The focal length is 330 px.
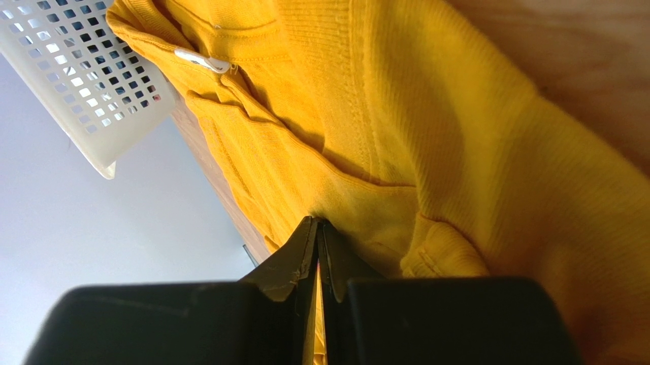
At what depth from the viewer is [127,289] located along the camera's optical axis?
3.4 cm

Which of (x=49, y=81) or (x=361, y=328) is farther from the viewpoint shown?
(x=49, y=81)

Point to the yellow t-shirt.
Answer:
[427,130]

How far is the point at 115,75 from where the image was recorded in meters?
0.321

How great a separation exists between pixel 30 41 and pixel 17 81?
40.3 centimetres

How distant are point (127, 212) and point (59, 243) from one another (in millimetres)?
142

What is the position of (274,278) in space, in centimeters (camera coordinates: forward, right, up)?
(7.6, -1.1, -2.3)

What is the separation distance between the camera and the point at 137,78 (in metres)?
0.335

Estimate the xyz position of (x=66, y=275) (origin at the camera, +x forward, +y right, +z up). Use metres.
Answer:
(0.725, -0.569, -0.211)

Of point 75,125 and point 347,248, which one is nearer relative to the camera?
point 347,248

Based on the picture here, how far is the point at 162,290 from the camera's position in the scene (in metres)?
0.033

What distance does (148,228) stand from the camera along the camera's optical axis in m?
0.783

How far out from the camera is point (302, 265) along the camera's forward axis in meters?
0.088

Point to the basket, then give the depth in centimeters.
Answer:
(76, 69), 30.0 centimeters

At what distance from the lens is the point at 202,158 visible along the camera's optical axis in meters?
0.561

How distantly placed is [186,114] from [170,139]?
35.4 centimetres

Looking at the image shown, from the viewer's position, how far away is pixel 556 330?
0.030 m

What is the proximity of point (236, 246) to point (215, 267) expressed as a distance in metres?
0.083

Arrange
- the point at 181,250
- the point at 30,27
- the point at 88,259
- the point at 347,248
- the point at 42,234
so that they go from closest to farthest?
the point at 347,248
the point at 30,27
the point at 42,234
the point at 88,259
the point at 181,250
